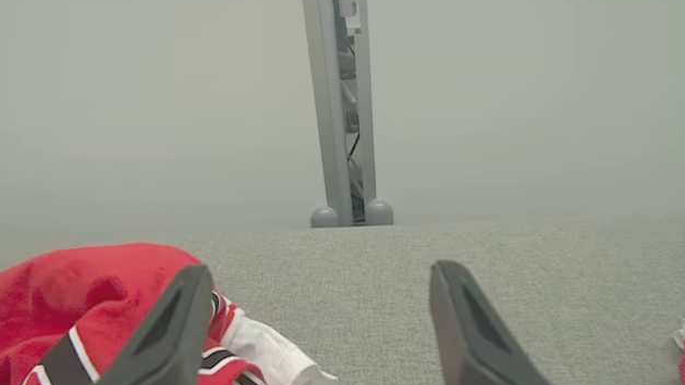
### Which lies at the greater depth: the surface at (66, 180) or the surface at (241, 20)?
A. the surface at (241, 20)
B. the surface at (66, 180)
B

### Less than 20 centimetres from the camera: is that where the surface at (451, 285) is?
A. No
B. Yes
B

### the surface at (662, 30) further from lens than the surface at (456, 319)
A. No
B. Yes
B

